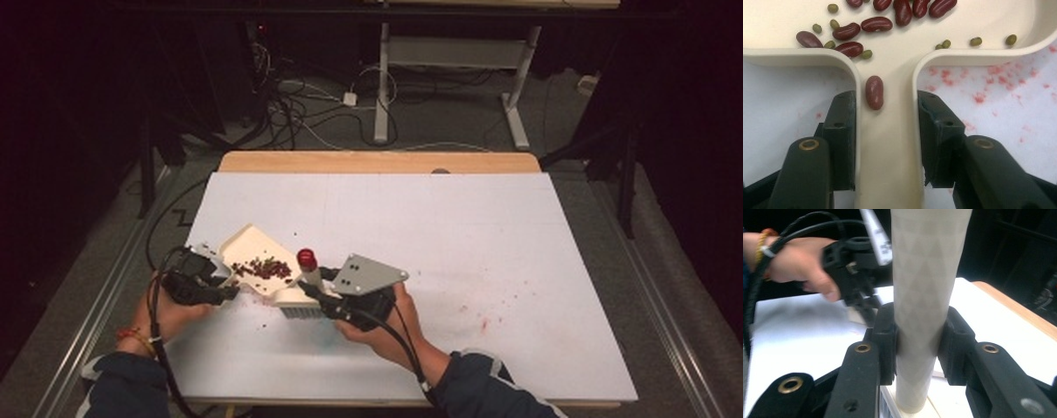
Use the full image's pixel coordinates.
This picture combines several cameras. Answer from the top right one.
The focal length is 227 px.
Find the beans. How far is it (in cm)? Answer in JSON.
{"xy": [868, 26], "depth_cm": 10.5}
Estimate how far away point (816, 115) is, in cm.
11.5
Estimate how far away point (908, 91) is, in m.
0.099
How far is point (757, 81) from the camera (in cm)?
11.6
